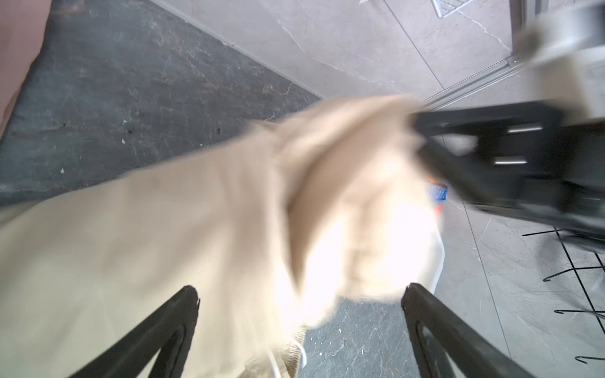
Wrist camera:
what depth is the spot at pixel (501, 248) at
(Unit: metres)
0.562 metres.
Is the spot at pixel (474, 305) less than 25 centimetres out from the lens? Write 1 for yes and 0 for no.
0
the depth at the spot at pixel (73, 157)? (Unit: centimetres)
21.2 centimetres.
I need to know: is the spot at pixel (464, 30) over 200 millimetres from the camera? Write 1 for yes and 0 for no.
1
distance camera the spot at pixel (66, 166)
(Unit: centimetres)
20.7 centimetres.
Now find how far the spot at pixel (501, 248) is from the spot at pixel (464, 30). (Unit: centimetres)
51.6 centimetres.
